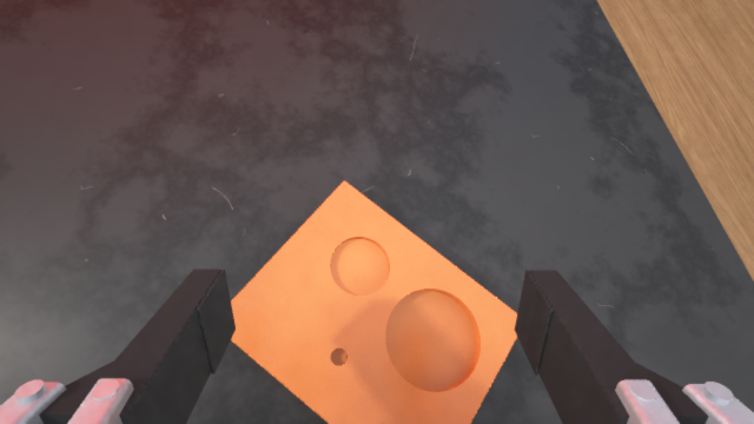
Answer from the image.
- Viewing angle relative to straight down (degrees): 24
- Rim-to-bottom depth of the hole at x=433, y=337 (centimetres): 0.6
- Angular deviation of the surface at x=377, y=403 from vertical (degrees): 90
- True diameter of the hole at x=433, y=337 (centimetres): 4.6
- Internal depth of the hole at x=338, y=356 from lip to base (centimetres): 0.5
